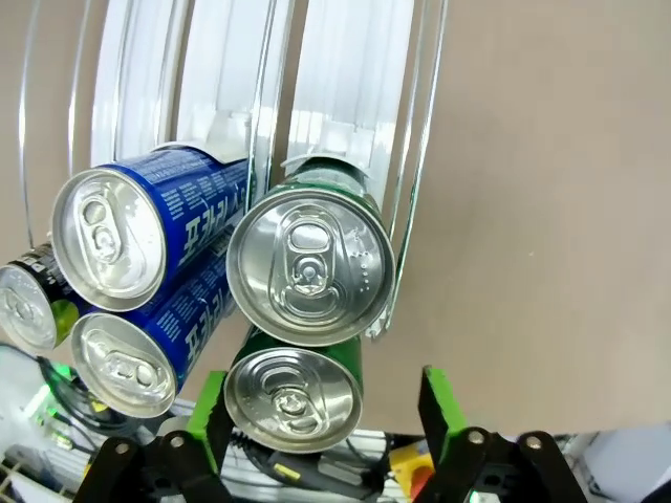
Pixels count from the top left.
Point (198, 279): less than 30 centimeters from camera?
Yes
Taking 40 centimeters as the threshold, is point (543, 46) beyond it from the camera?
No
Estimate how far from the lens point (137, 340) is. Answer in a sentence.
The depth of point (137, 340) is 12.5 centimeters.
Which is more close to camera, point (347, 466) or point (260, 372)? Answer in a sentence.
Between point (347, 466) and point (260, 372), the one closer to the camera is point (260, 372).
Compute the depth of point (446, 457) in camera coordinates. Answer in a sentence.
Point (446, 457) sits 8.8 centimeters from the camera.
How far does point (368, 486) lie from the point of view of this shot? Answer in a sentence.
From where the picture was taken, point (368, 486) is about 49.5 centimeters away.
